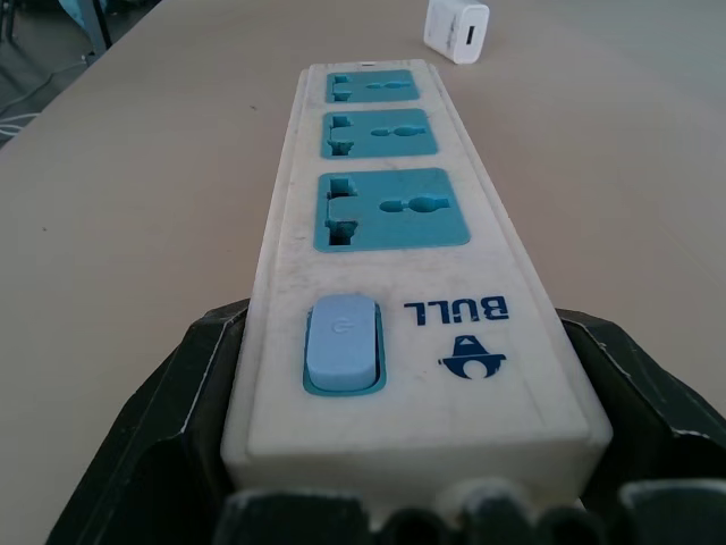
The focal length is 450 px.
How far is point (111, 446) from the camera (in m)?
0.058
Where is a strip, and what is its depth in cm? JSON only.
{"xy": [391, 284], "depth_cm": 8.3}
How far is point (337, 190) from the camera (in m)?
0.115
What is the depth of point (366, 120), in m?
0.138
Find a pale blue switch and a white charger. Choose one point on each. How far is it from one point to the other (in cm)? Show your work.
Pale blue switch: pixel (340, 343), depth ≈ 7.0 cm
White charger: pixel (458, 31), depth ≈ 26.4 cm
Gap in the image plane ≈ 16.6 cm
Depth gap = 26.4 - 7.0 = 19.4 cm
Distance = √(gap in the image plane² + depth gap²) = √(16.6² + 19.4²) = 25.5 cm
